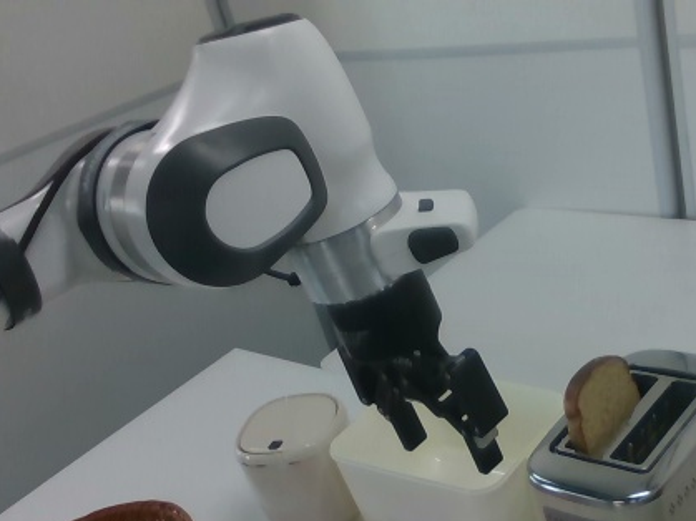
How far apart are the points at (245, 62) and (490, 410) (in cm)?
28.4
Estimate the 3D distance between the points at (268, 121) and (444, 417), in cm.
24.5
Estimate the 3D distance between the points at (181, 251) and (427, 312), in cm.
19.1
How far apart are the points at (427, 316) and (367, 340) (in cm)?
4.6
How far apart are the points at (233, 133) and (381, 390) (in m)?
0.250
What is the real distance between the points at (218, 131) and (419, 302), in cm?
18.5
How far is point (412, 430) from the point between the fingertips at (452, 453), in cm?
4.5
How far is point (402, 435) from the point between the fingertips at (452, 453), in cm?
4.7
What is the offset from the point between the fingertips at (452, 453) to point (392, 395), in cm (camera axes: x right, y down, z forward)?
-4.6, -4.6, -1.3
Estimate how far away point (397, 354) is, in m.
0.706
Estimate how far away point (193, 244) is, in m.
0.573
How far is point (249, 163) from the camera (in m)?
0.575
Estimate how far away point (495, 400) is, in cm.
71.8
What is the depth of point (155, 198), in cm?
56.3
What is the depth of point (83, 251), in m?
0.643
